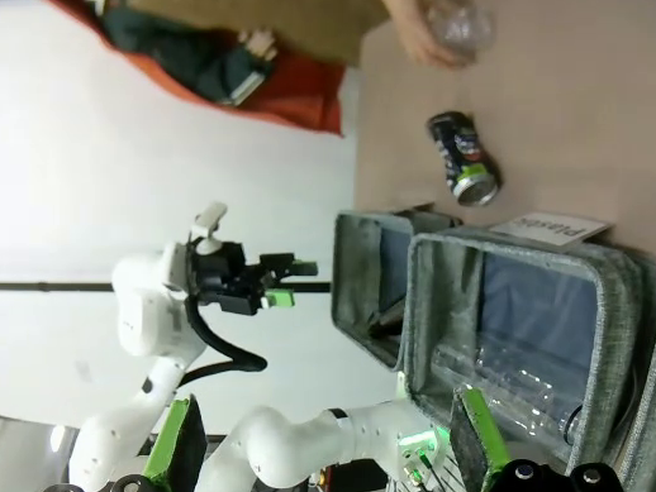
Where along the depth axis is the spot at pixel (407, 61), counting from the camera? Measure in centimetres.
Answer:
75.5 cm
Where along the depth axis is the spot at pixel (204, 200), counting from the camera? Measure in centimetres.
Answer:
120.7 cm
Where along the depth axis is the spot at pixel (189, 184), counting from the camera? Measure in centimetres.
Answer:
118.3 cm
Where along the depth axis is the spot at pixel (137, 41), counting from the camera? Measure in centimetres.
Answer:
99.0 cm
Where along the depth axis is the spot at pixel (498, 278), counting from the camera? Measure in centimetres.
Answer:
53.1 cm
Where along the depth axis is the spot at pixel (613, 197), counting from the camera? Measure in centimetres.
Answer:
38.3 cm
